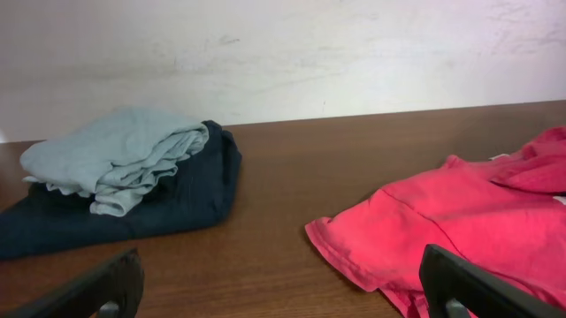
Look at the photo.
Aligning the TCP with the grey garment at (109, 162) requires a shift to the left.
The left/right displacement of the dark cloth at (49, 224) relative to the tool tip is 25.6 centimeters to the left.
